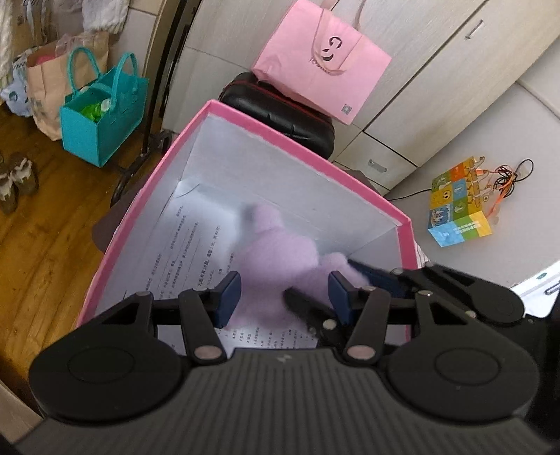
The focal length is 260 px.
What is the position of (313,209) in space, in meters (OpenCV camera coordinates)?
(0.028, -0.006, 0.233)

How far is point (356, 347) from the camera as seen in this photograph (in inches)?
2.37

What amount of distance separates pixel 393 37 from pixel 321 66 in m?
0.276

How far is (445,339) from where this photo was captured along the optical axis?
57 mm

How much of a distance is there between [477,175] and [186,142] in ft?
2.772

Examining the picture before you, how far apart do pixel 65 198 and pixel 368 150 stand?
1196 mm

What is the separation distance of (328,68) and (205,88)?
16.85 inches

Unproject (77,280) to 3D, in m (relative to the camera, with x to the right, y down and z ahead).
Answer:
(-0.656, 0.207, 0.628)

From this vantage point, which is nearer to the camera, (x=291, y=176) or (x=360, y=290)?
(x=360, y=290)

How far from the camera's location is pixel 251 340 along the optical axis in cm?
19.9

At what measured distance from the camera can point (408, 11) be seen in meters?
0.518

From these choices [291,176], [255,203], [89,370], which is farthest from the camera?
[255,203]

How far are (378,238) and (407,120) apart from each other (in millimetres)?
801

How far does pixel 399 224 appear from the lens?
227 millimetres

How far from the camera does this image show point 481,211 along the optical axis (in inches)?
22.57

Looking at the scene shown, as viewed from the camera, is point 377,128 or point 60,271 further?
point 377,128

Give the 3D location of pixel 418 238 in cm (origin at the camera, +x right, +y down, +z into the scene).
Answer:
(53.4, 9.0, 92.7)

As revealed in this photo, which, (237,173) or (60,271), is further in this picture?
(60,271)

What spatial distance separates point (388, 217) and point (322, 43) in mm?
574

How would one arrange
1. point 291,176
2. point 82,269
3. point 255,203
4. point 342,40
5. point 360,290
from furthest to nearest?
point 82,269 → point 342,40 → point 255,203 → point 291,176 → point 360,290

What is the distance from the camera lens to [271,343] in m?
0.205

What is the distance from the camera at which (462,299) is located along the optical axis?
0.423ft

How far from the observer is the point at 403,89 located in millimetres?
748
